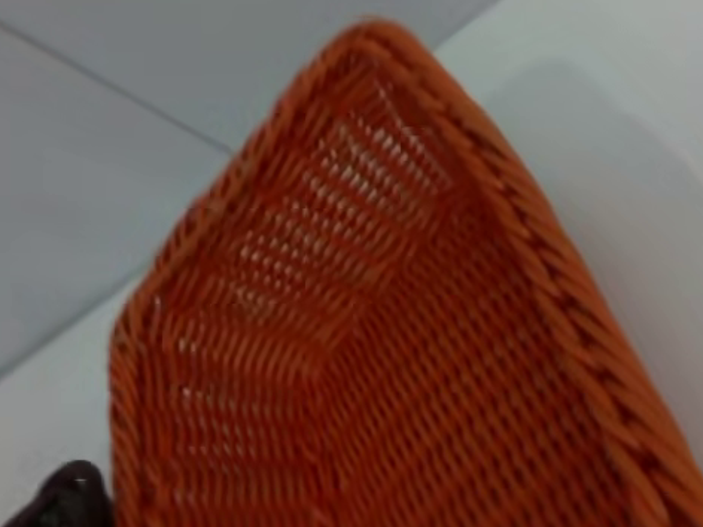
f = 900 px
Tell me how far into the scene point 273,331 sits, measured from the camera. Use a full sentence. Point 273,331 is at a depth of 43.8 centimetres.
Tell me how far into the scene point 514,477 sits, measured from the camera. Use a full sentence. Point 514,477 is at a depth of 32.8 centimetres.
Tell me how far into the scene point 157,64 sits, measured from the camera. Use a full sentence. Point 157,64 is at a depth of 45.7 centimetres.
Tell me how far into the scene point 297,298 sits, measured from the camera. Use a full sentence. Point 297,298 is at a depth of 43.3 centimetres.
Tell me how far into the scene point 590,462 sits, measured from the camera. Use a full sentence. Point 590,462 is at a depth of 30.9 centimetres.
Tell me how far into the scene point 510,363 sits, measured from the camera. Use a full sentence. Point 510,363 is at a depth of 34.9 centimetres.
